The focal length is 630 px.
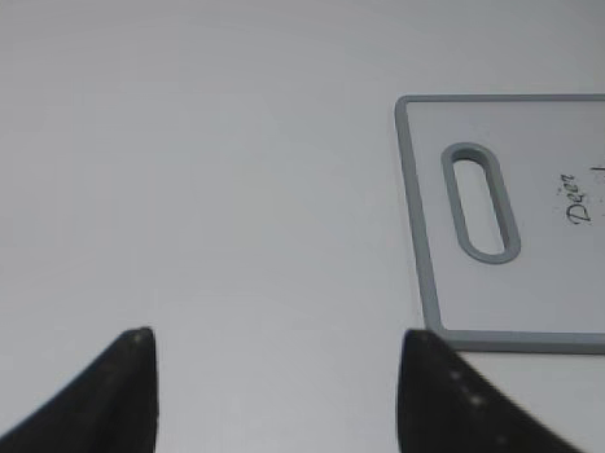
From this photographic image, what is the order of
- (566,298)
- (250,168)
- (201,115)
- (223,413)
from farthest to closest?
(201,115) → (250,168) → (566,298) → (223,413)

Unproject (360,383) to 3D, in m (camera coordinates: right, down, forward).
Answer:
(0.033, 0.090, 0.370)

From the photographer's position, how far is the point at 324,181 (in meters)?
0.471

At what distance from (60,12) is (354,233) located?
1.302 feet

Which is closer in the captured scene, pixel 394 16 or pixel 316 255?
pixel 316 255

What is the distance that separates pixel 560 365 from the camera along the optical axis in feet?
1.252

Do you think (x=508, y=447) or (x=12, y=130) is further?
(x=12, y=130)

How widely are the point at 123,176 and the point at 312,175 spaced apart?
14.3 centimetres

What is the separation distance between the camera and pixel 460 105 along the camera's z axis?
20.38 inches

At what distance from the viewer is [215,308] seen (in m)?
0.401

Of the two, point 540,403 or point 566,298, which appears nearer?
point 540,403

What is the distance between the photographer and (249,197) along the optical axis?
18.18 inches

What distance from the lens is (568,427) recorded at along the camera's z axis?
1.174 ft

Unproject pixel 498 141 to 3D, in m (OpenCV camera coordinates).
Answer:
(0.148, -0.064, 0.491)

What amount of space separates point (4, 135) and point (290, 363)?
0.309m

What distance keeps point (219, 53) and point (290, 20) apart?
0.276ft

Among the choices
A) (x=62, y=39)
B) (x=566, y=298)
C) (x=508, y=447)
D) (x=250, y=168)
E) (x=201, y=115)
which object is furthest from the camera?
(x=62, y=39)

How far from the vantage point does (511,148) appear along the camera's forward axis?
48.7cm

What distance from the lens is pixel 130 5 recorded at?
24.73 inches

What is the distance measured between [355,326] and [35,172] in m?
0.271

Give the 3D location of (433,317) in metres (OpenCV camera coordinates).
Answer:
(0.078, 0.055, 0.391)

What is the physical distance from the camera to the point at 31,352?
38.0 cm

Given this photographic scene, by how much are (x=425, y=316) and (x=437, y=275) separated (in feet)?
0.102
